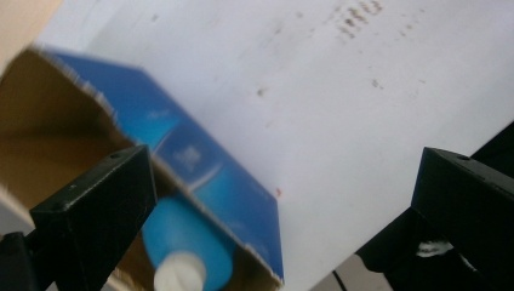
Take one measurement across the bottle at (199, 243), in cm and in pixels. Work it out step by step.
Actual size ≈ 6.9 cm
Opposite edges: (144, 243), (233, 243)
Size in pixels = 233 - 144 = 89 px
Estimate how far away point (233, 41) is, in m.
0.321
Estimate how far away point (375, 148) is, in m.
0.346
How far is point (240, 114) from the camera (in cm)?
34.0
